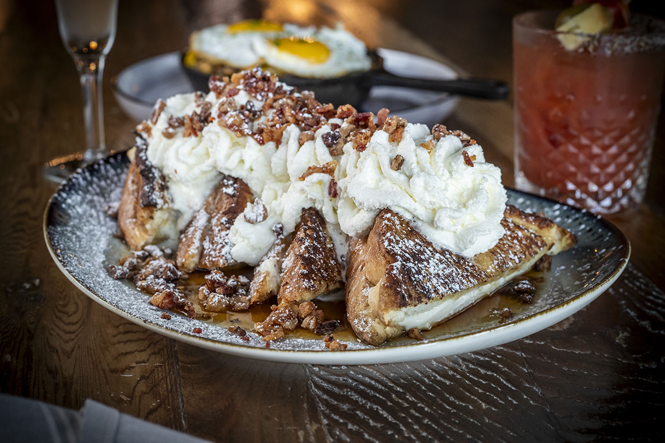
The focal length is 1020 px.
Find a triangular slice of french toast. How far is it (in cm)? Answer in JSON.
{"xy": [434, 273], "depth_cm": 47.8}
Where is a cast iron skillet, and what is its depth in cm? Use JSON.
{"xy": [369, 80], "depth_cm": 79.9}
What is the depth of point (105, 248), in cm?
57.1
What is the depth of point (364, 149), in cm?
50.8
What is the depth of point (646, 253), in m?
0.618
